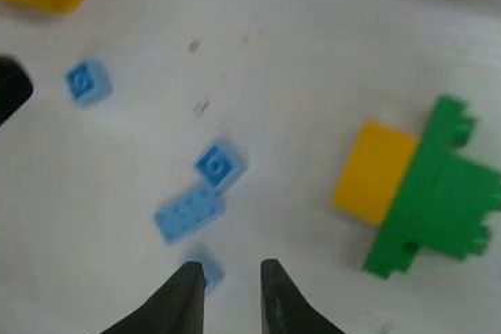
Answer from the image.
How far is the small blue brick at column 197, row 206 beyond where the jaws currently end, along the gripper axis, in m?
Approximately 0.069 meters.

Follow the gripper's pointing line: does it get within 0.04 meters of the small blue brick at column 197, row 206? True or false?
false

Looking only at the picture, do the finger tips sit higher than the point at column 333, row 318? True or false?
True.

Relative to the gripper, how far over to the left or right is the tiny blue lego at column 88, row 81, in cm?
Looks like 6.8 centimeters to the left.

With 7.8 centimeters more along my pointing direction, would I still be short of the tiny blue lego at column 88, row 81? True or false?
true

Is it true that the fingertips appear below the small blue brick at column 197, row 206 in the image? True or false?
True.

